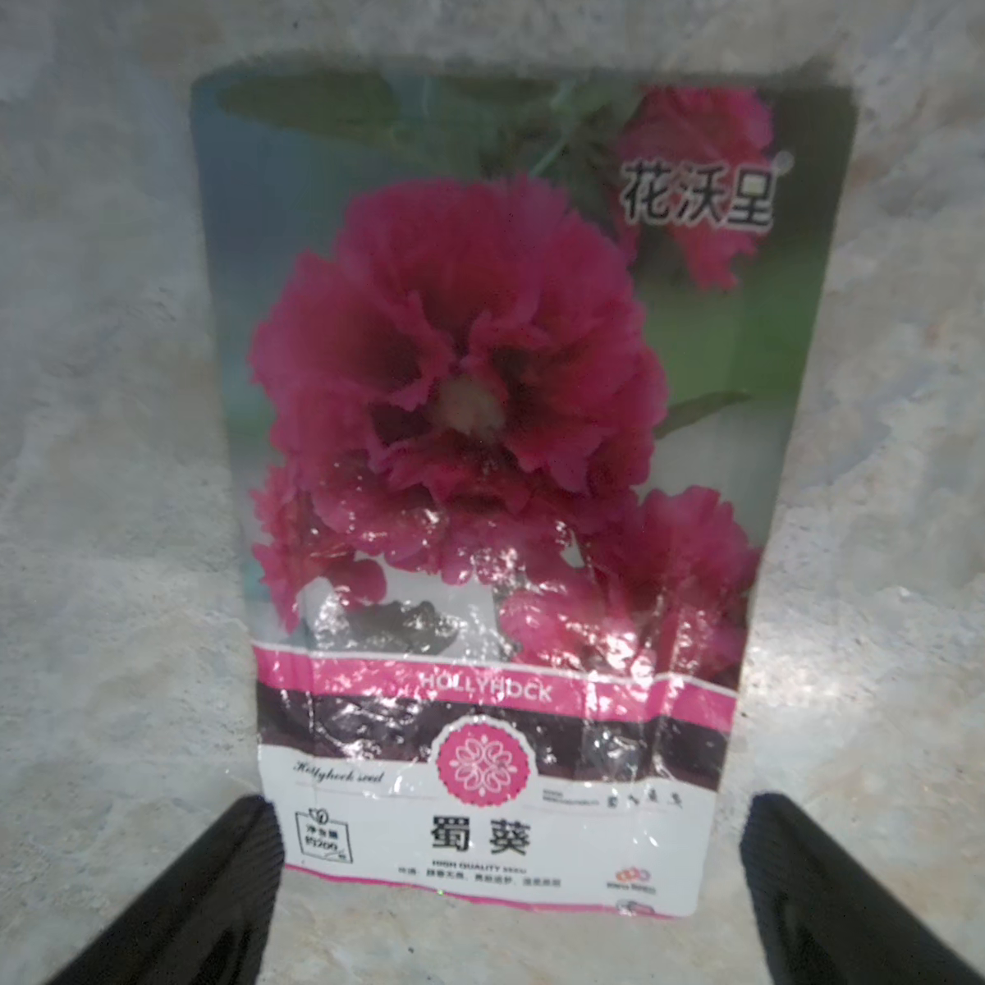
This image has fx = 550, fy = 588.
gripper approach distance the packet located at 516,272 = 0.049 m
